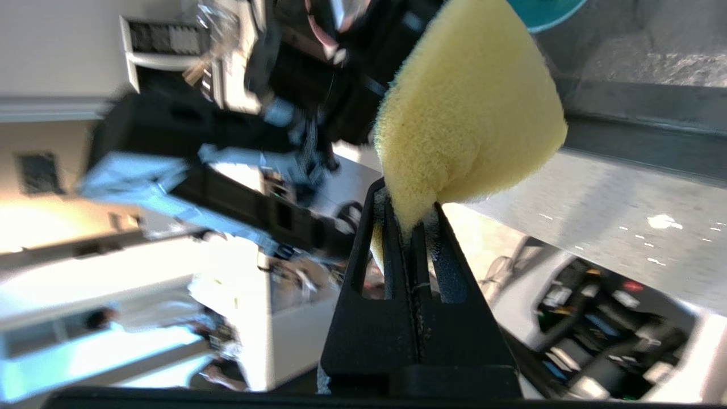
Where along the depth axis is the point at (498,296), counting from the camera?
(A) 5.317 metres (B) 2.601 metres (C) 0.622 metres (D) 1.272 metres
D
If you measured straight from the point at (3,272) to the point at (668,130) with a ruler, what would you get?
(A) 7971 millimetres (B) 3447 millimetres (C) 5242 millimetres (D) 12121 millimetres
B
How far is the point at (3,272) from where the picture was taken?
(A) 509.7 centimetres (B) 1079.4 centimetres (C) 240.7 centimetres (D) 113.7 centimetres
C
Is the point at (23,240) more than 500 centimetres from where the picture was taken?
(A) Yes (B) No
B
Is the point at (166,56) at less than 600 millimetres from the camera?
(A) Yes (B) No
B
